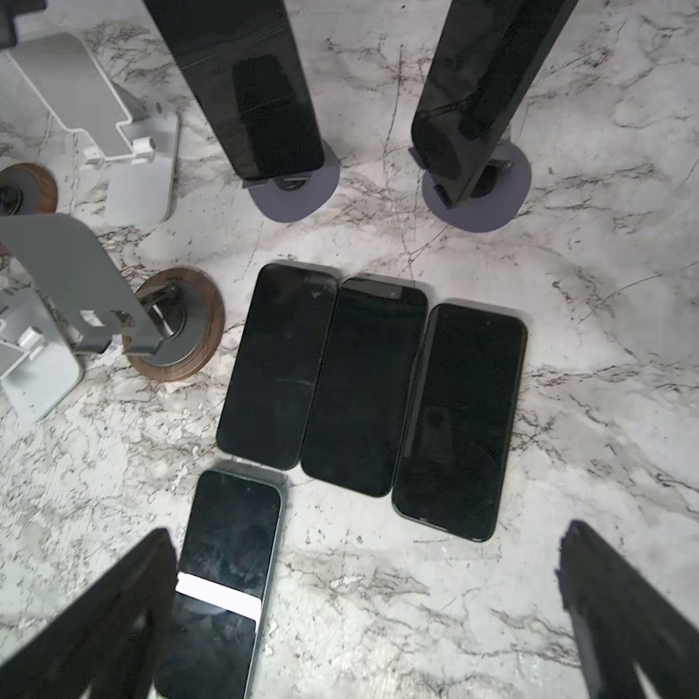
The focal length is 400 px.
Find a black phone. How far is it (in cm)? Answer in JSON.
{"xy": [292, 301], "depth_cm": 32.6}
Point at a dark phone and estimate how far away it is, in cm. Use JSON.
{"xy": [220, 17], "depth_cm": 21.8}
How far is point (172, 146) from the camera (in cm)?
38.6
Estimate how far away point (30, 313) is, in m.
0.366
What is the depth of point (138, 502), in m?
0.322
